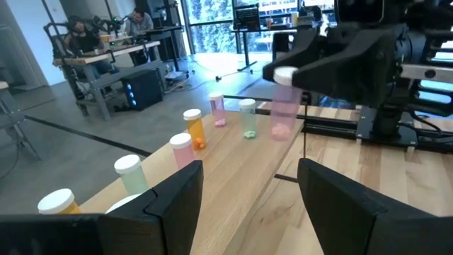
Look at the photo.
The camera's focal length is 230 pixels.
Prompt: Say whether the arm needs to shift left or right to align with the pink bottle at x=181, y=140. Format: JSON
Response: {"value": "left"}

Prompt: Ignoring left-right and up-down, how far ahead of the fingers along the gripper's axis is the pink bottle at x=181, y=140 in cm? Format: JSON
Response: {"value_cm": 16.3}

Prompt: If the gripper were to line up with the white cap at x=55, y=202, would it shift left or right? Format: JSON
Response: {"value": "left"}

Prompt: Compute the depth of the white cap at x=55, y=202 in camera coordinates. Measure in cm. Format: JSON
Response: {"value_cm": 20.3}

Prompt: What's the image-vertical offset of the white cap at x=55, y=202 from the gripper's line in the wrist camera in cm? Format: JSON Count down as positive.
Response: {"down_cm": 7.5}

